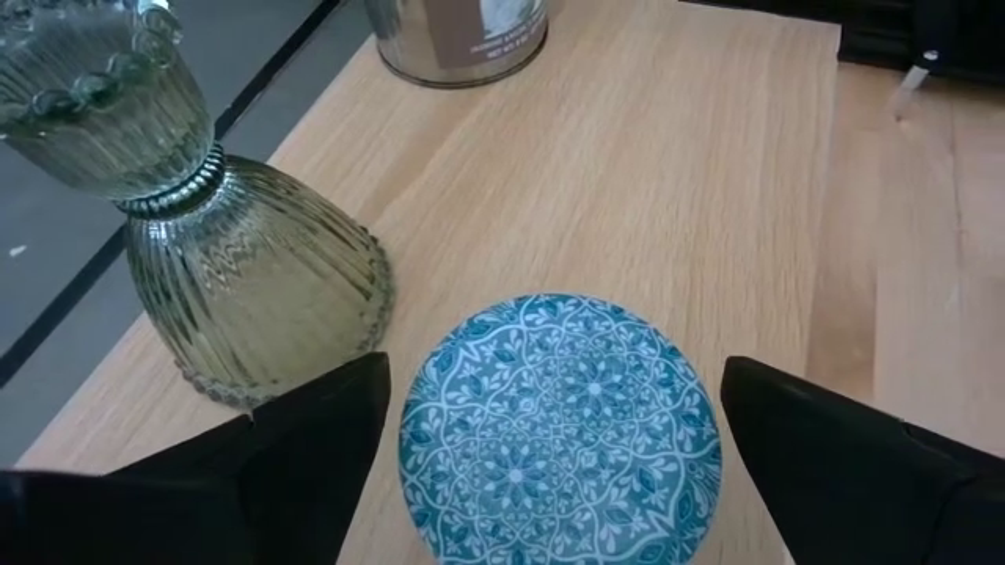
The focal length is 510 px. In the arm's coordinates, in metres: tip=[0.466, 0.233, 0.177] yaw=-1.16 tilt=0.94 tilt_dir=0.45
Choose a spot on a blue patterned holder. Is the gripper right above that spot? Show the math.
Blue patterned holder: pixel (559, 454)
Spot straight below the gripper: (553, 376)
Gap right in the image ~ 0.000 m
Gap up in the image ~ -0.018 m
Image right, in the arm's axes = (cos(yaw), sin(yaw)) = (cos(-1.16), sin(-1.16)) = (0.399, -0.917)
Image up, in the arm's axes = (-sin(yaw), cos(yaw)) = (0.917, 0.399)
Move = gap right * image right + gap up * image up = 0.000 * (0.399, -0.917) + (-0.018) * (0.917, 0.399) = (-0.017, -0.007) m
Target = tip + move = (0.466, 0.233) + (-0.017, -0.007) = (0.449, 0.226) m
Distance to move = sqrt((-0.017)**2 + (-0.007)**2) = 0.018 m
Lined up (within 0.02 m)? 0.018 < 0.02, so yes
